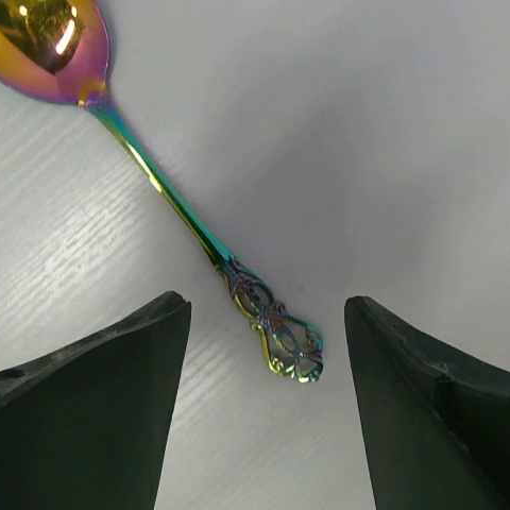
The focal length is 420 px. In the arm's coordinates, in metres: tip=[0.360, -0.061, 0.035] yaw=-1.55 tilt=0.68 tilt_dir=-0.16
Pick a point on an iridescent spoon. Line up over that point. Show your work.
Iridescent spoon: at (44, 47)
Spot straight below the gripper: (259, 285)
Gap right in the image ≈ -0.071 m
Gap up in the image ≈ 0.085 m
Image right, in the arm's axes = (cos(yaw), sin(yaw)) = (cos(-1.55), sin(-1.55)) = (0.021, -1.000)
Image up, in the arm's axes = (-sin(yaw), cos(yaw)) = (1.000, 0.021)
Move = gap right × image right + gap up × image up = -0.071 × (0.021, -1.000) + 0.085 × (1.000, 0.021) = (0.084, 0.073) m
Goal = tip + move = (0.360, -0.061) + (0.084, 0.073) = (0.444, 0.012) m
Length of the move = √(0.084² + 0.073²) = 0.111 m
Lined up before the move (within 0.02 m)? 0.111 ≥ 0.02, so no
